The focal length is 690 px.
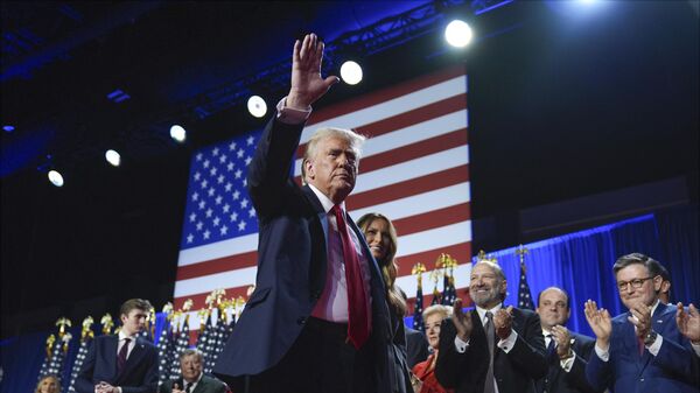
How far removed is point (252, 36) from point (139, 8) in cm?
125

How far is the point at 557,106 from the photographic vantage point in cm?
723

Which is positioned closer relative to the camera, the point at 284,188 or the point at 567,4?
the point at 284,188

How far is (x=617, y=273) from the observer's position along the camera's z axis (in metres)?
3.25

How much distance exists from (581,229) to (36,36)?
6.30m

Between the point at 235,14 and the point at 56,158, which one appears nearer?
the point at 235,14

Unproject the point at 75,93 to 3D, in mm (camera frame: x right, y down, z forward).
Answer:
(-3132, -1170, 7844)

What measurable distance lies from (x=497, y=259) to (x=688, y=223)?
1.89 meters

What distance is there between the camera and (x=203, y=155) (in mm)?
8164

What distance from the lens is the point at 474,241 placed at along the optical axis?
25.6 ft

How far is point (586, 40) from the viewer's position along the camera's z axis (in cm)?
704

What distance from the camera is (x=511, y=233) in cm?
751

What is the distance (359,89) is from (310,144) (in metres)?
5.31

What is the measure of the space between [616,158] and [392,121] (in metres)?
2.33

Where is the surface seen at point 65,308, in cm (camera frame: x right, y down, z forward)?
(-497, 196, 1204)

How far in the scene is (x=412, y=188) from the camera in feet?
20.7

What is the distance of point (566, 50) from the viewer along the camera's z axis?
7152 mm

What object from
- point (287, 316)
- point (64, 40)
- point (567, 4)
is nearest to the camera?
point (287, 316)

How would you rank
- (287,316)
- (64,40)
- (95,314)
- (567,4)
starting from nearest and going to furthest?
1. (287,316)
2. (567,4)
3. (64,40)
4. (95,314)

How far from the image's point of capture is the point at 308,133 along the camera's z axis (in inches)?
286

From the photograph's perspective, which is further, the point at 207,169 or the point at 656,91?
the point at 207,169

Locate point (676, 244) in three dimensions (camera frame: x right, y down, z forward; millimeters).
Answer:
(2908, 427, 6137)

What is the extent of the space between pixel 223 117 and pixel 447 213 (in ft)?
11.6
